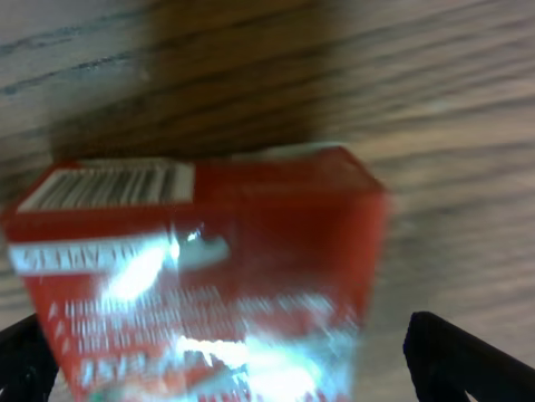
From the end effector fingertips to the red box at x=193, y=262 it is 3.5 cm.
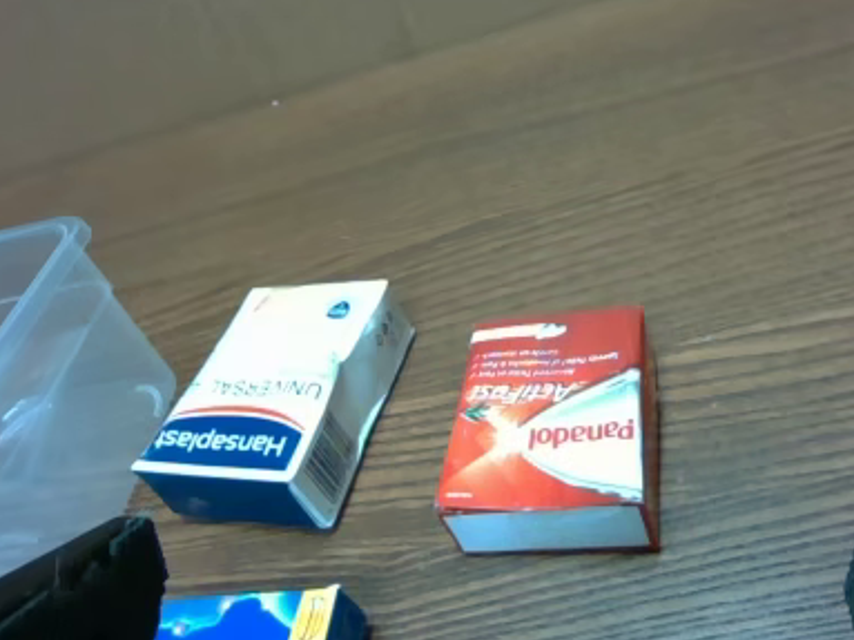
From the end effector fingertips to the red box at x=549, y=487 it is 14.4 cm.
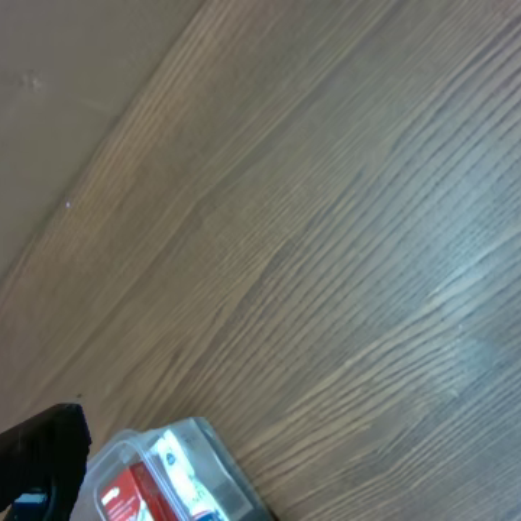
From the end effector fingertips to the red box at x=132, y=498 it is 41.4 cm.
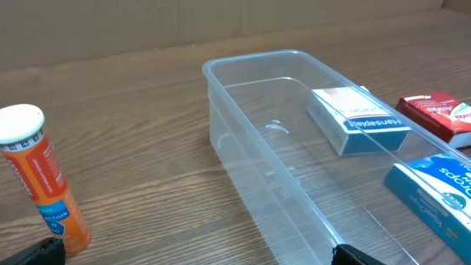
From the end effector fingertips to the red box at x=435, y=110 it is 42.4 cm.
